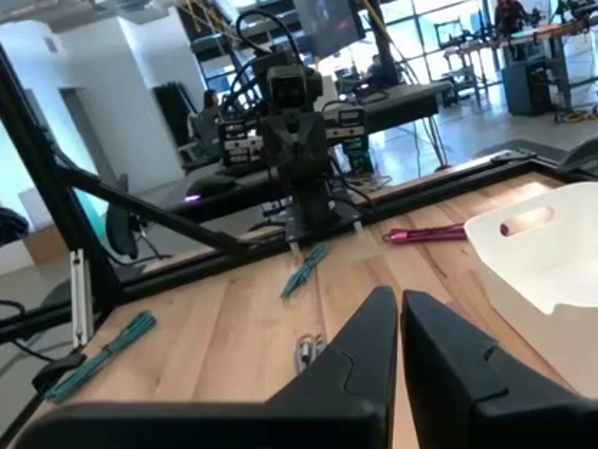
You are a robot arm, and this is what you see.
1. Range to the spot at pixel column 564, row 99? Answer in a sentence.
The spot at pixel column 564, row 99 sits about 4.09 meters away.
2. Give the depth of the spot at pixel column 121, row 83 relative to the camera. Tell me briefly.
About 5.66 meters.
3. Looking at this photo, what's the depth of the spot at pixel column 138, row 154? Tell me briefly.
About 5.80 meters.
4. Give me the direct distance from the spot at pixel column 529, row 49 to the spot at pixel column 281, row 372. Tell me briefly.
Roughly 4.91 meters in a straight line.
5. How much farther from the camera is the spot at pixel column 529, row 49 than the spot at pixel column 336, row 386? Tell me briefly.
Something like 4.29 meters.
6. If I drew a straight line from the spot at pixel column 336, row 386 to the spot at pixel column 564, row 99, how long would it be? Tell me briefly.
Just about 4.89 meters.
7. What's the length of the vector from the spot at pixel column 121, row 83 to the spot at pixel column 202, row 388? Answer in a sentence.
My estimate is 5.81 meters.
